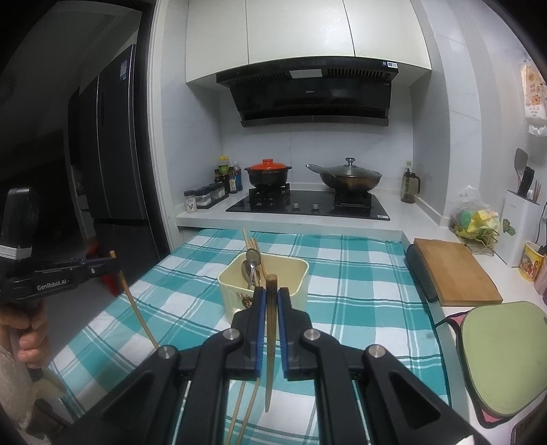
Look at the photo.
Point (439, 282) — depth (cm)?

Estimated at 36.2 centimetres.

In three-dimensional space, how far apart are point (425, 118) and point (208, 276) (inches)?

48.4 inches

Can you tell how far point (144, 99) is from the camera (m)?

Point (144, 99) sits about 0.677 metres away.

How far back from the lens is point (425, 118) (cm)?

Roughly 72.7 centimetres from the viewpoint.

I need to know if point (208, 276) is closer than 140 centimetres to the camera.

yes

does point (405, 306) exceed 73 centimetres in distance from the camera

no

